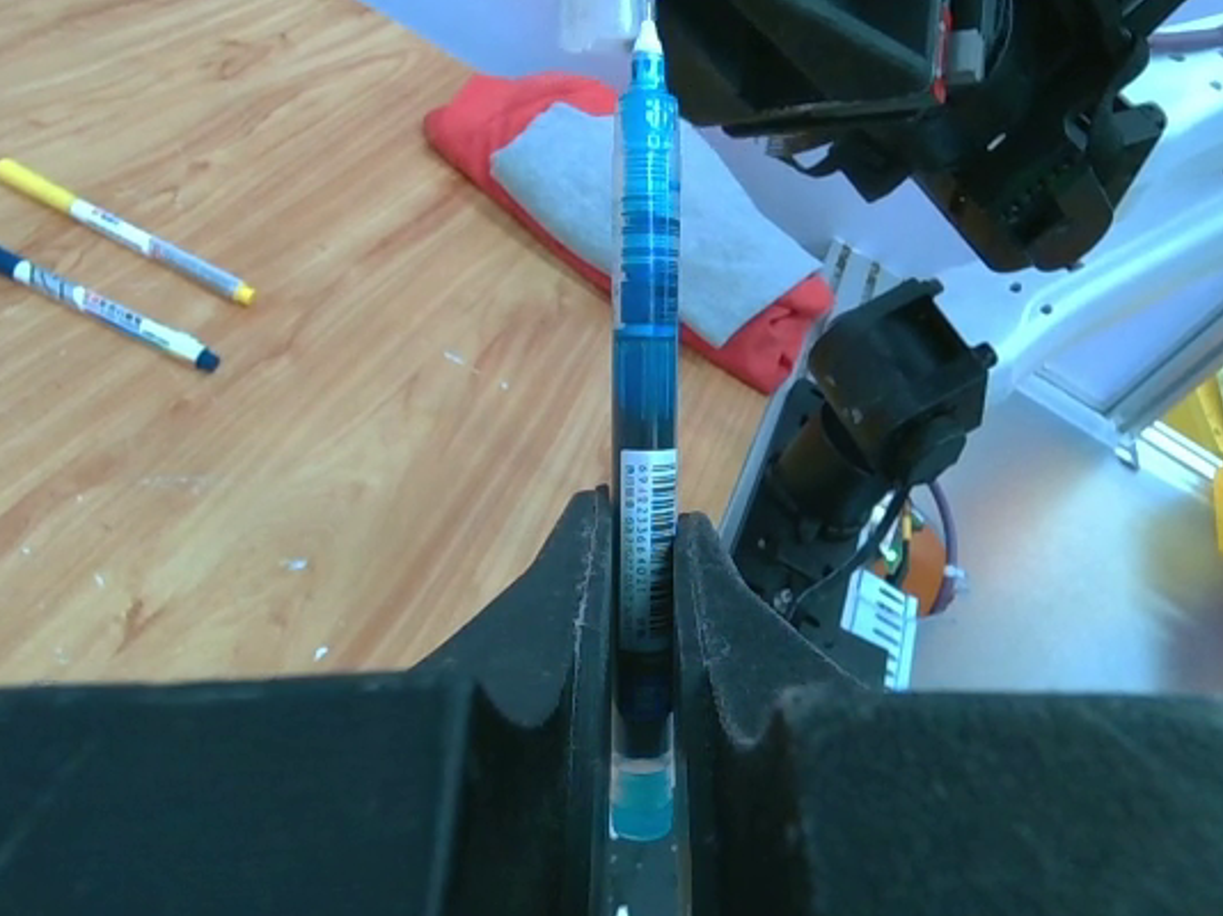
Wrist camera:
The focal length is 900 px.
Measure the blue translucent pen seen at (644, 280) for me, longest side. approx. 4.6 in
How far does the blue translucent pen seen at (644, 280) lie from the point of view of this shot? approx. 5.0 in
